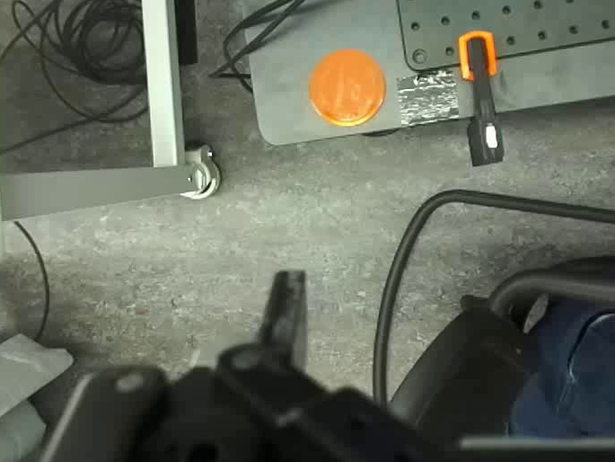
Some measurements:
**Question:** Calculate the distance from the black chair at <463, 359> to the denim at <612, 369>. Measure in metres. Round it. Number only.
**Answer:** 0.3

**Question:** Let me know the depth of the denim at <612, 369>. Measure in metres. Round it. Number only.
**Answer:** 0.7

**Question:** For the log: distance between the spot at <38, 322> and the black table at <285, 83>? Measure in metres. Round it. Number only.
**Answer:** 1.1

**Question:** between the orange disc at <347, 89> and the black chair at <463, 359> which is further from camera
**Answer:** orange disc

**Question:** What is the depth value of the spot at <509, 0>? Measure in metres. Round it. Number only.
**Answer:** 0.6

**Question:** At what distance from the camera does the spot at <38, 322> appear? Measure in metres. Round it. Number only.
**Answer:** 1.5

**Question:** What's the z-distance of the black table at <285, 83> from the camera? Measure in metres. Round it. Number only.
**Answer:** 0.6

